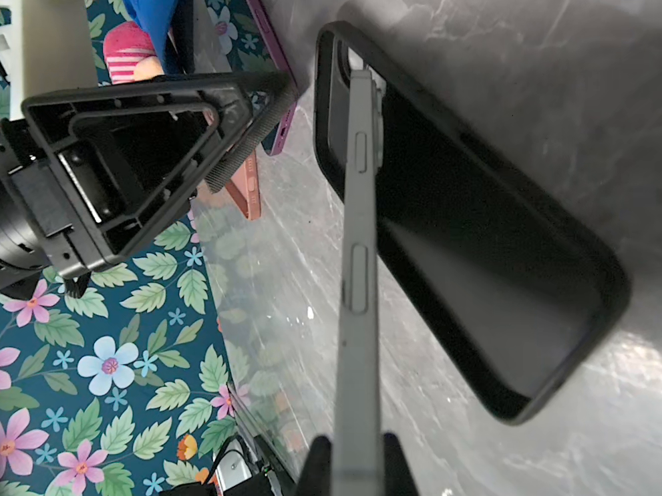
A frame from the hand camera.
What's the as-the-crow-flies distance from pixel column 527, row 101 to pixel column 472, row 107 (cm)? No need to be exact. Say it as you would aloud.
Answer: two centimetres
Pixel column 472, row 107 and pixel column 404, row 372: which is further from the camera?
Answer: pixel column 404, row 372
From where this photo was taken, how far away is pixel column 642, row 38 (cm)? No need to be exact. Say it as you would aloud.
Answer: nine centimetres
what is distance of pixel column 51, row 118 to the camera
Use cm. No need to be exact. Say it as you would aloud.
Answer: seventeen centimetres
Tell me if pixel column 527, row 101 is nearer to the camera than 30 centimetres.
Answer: yes
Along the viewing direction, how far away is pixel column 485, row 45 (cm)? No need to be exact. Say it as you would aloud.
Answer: twelve centimetres
